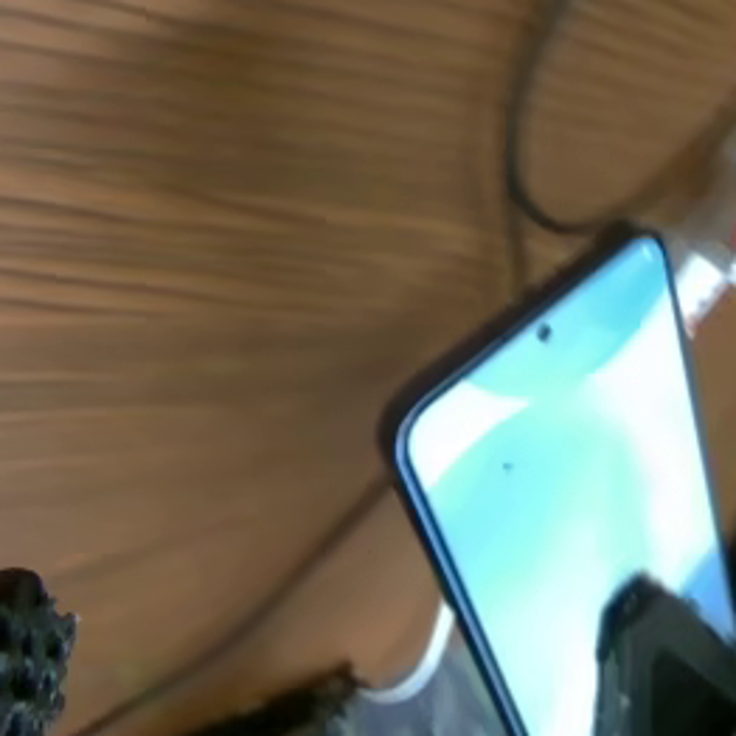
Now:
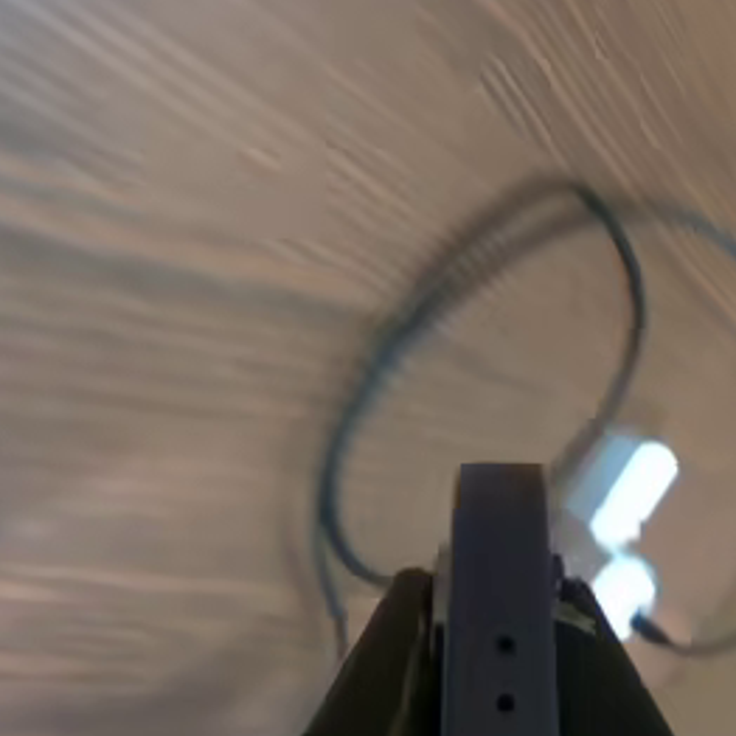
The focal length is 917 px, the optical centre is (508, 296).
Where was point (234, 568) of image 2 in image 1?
[424, 205]
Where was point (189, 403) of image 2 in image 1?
[383, 19]
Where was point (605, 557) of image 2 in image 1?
out of view
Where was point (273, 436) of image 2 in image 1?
[463, 62]
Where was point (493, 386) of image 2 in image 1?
[674, 14]
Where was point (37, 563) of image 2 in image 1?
[249, 191]
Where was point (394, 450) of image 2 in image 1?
[575, 85]
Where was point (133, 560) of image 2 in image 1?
[334, 192]
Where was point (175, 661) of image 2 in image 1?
[373, 295]
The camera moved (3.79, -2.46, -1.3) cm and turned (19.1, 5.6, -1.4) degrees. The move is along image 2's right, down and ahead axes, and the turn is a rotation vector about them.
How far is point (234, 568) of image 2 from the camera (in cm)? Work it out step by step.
In image 1: (424, 205)
Lens distortion: small
Corrected for the turn = (424, 205) rotated by (-19.1, -5.6, 1.4) degrees = (327, 513)
Parallax in x = 327 - 234 = 93 px
Pixels from centre = 327 - 508 = -181 px
Depth = (focal length * move right - pixels from centre * move ahead) / parallax = (917 * 3.79 - (-181) * (-1.3)) / 93 = (3475.43 - 235.3) / 93 = 3240.13 / 93 = 34.8 cm
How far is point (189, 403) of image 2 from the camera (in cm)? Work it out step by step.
In image 1: (383, 19)
Lens distortion: small
Corrected for the turn = (383, 19) rotated by (-19.1, -5.6, 1.4) degrees = (300, 327)
Parallax in x = 300 - 189 = 111 px
Pixels from centre = 300 - 508 = -208 px
Depth = (focal length * move right - pixels from centre * move ahead) / parallax = (917 * 3.79 - (-208) * (-1.3)) / 111 = (3475.43 - 270.4) / 111 = 3205.03 / 111 = 28.9 cm
